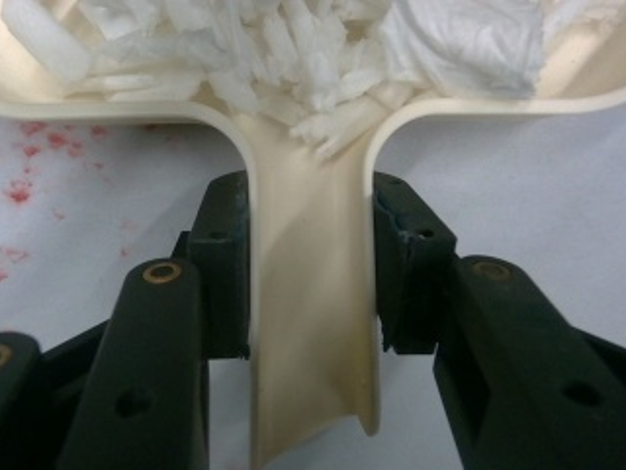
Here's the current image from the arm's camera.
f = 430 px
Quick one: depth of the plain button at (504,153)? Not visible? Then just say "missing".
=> missing
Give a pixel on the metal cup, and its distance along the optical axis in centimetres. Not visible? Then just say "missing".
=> missing
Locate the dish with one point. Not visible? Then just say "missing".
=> (126,108)
